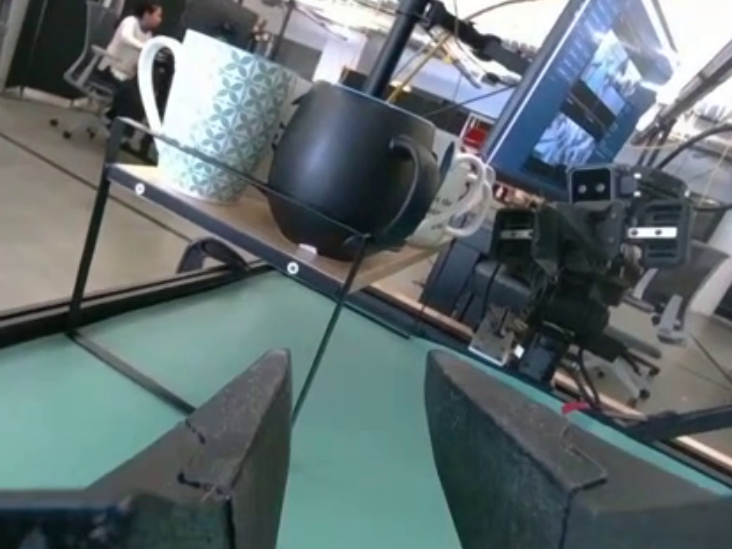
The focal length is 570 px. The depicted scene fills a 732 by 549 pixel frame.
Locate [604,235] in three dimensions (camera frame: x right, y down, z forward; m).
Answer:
(0.224, -0.037, 0.568)

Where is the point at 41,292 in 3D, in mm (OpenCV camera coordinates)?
(-1281, 70, 2130)

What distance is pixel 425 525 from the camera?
1.336 feet

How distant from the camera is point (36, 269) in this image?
228.1 centimetres

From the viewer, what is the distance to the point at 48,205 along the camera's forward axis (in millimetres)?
3005

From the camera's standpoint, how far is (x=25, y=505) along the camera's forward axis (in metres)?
0.033

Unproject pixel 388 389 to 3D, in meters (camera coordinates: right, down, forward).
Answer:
(0.022, 0.118, 0.595)

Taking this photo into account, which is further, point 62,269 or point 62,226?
point 62,226

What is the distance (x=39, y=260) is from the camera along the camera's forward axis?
2.364 metres

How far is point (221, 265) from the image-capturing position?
2.307ft

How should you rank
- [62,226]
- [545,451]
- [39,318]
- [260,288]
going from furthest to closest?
[62,226] → [260,288] → [39,318] → [545,451]

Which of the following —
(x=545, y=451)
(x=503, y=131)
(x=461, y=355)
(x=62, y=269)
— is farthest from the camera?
(x=62, y=269)

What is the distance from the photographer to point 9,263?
224.1cm

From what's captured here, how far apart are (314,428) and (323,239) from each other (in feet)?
0.565

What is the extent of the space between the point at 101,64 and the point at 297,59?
1329mm

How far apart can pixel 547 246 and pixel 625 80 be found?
2.074 feet

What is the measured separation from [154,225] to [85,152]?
1327mm

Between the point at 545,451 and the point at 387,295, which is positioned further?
the point at 387,295

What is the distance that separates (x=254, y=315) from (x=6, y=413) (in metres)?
0.316

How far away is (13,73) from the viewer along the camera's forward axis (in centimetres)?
359.3

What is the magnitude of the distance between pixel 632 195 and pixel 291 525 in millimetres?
473

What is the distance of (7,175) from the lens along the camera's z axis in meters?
3.196

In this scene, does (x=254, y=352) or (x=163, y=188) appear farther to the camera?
(x=254, y=352)
